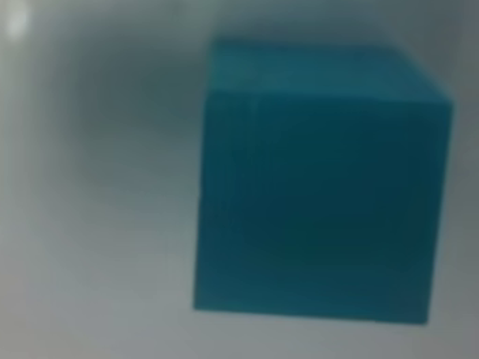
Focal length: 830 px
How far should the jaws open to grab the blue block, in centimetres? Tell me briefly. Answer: The breadth of the blue block is about 3.9 centimetres.
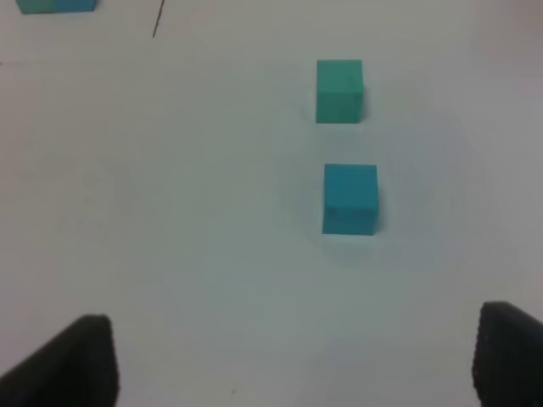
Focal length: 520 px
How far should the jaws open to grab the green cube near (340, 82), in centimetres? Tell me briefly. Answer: The breadth of the green cube near (340, 82) is about 3.9 centimetres.
